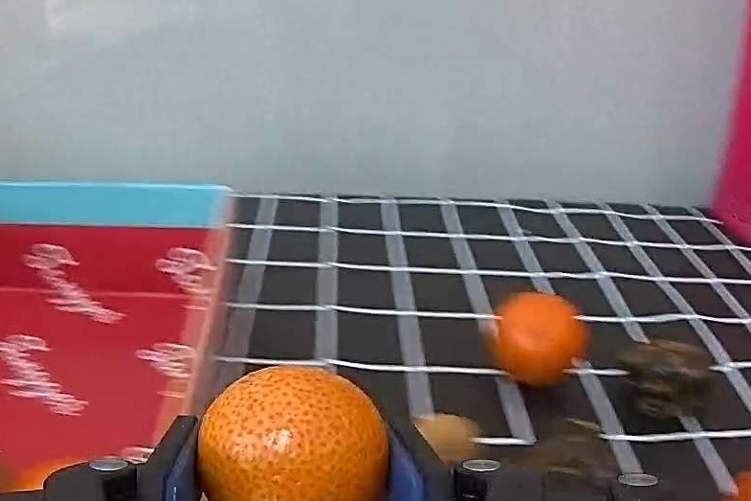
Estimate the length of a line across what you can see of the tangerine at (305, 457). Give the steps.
Real span ≈ 3.3 cm
Edges: (197, 457), (390, 457)
Apparent span = 390 - 197 = 193 px
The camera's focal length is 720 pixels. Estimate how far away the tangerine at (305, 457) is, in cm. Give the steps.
Distance = focal length · real span / apparent span = 720 · 3.3 / 193 = 12.3 cm
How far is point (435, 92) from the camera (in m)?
0.492
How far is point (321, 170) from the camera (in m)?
0.520
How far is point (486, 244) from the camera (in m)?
0.419
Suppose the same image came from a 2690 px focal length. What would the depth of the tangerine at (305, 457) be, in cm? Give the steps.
Distance = focal length · real span / apparent span = 2690 · 3.3 / 193 = 46.0 cm
